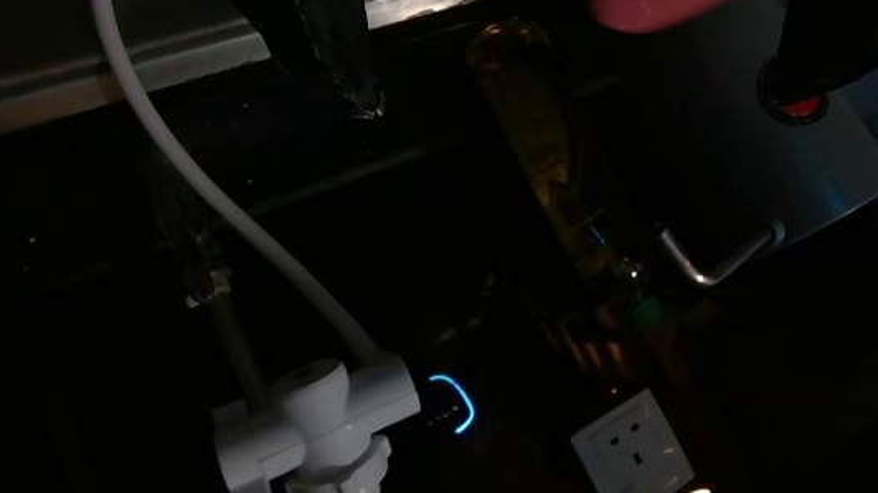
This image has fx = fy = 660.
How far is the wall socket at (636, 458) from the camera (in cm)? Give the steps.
Physical size ≈ 7.6 cm
Edge pixels: (595, 482), (675, 437)
Size in the image = √((675 − 595)² + (482 − 437)²) = 92 px
Depth = focal length × physical size / size in the image = 660 × 7.6 / 92 = 54.5 cm
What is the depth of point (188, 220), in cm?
40.1
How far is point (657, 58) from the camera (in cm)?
43.3
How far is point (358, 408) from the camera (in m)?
0.278
